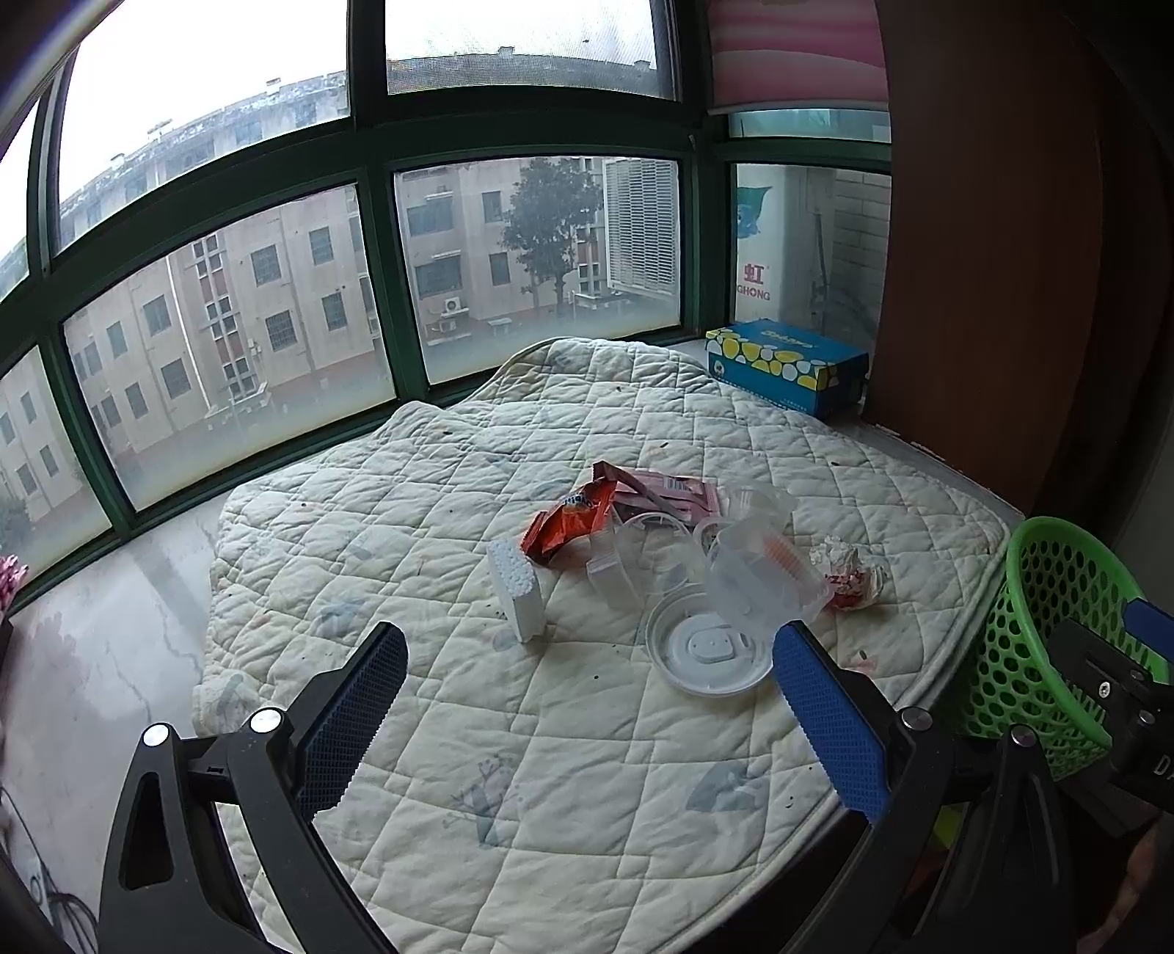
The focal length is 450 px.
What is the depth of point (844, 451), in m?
0.499
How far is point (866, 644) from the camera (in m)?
0.283
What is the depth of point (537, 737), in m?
0.263
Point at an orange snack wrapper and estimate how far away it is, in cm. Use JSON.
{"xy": [568, 518], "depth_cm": 34.8}
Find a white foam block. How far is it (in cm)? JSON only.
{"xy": [516, 588], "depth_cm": 29.2}
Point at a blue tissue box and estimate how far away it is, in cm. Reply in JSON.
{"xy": [789, 364], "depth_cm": 55.9}
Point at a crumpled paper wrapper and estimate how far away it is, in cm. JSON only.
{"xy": [852, 569], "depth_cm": 30.0}
